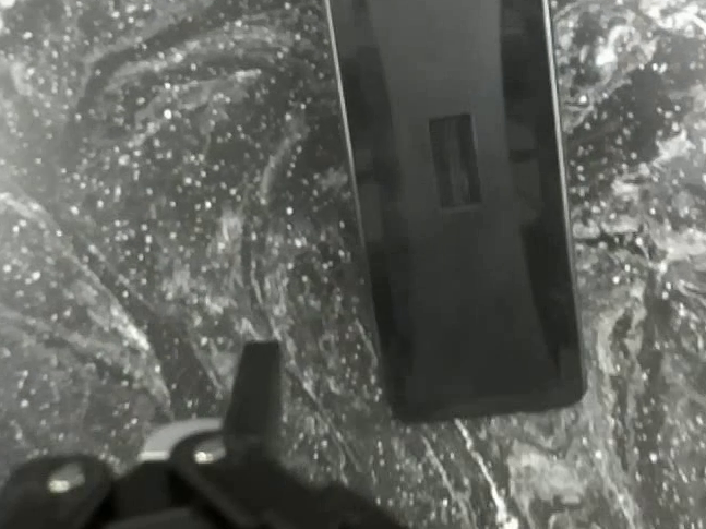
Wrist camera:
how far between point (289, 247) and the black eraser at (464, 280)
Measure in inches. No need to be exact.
Approximately 2 in.
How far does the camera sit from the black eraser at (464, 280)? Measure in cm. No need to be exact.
Approximately 21 cm.
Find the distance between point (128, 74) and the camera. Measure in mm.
Approximately 210 mm.
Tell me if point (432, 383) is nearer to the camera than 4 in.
Nope.
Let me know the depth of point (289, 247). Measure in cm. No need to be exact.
Approximately 22 cm.
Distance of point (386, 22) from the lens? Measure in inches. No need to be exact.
Approximately 8 in.
